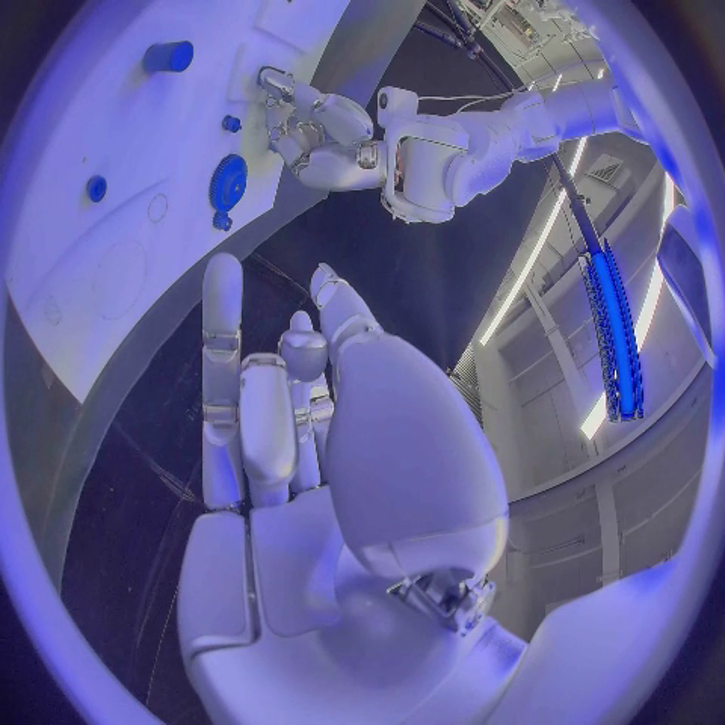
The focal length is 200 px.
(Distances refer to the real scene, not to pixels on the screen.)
Query: Please compute the straight-line distance between the spot at column 461, row 281 and the spot at column 488, row 246. Round it.
Result: 23 cm
Query: From the spot at column 437, row 230, how far is the spot at column 529, row 401? Round it.
Result: 257 cm
Query: What's the z-distance of the spot at column 443, row 328 from the camera? Round it.
Result: 115 cm
Query: From this vantage point, how far off is the spot at column 461, row 281? Round it.
Result: 101 cm
